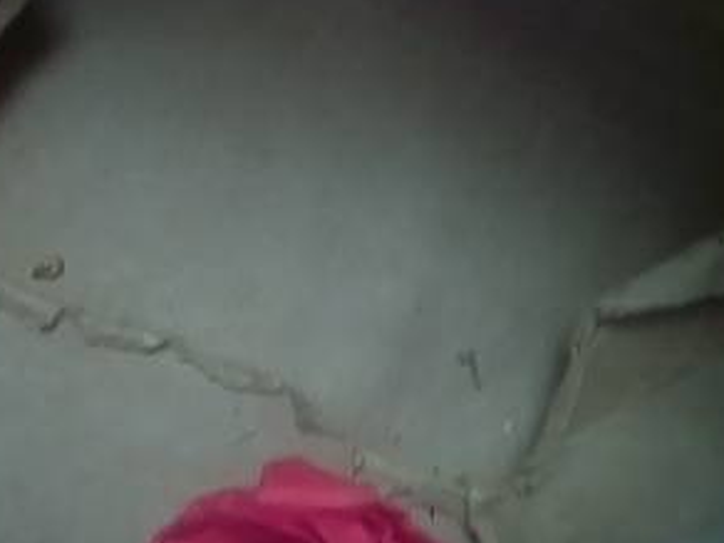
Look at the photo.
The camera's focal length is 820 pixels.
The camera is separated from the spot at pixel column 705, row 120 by 139 millimetres.
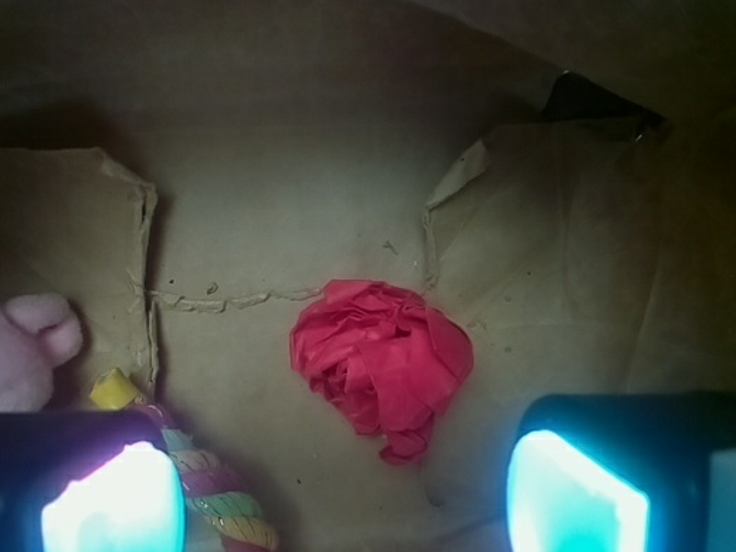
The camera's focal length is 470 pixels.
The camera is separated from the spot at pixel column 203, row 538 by 144 millimetres.
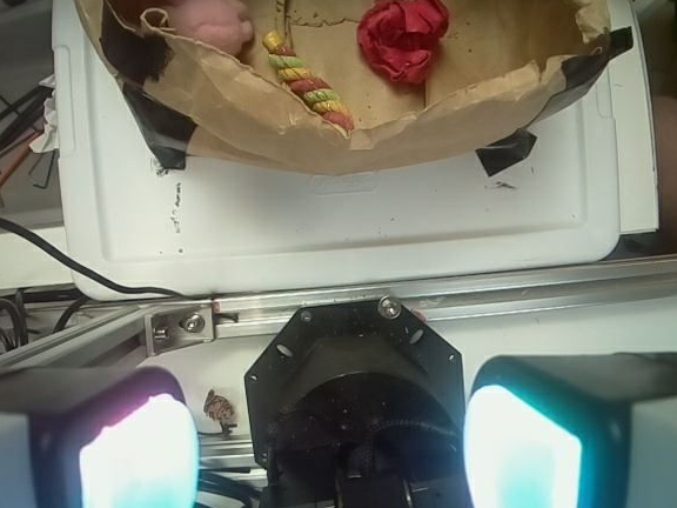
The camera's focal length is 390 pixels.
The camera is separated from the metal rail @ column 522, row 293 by 277 millimetres.
